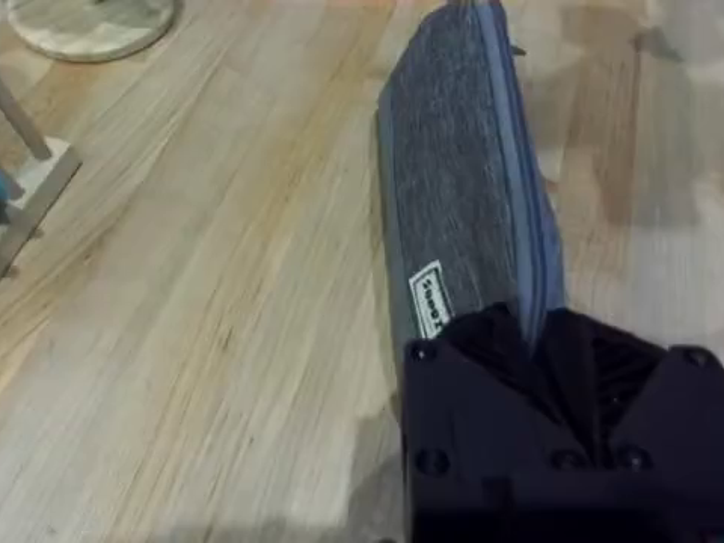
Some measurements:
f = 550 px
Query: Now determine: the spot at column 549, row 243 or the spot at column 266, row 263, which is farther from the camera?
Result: spot at column 266, row 263
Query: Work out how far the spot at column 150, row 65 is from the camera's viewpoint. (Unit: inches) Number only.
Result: 14.0
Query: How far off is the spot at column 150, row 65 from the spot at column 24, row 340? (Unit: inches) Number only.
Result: 7.4
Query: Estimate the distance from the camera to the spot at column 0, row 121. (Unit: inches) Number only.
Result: 12.9
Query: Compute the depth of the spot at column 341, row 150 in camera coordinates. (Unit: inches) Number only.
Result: 13.1
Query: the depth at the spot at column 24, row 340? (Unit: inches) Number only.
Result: 10.5
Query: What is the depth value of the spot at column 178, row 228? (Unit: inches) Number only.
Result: 11.8
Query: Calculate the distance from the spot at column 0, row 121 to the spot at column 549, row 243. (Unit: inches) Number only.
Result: 12.3
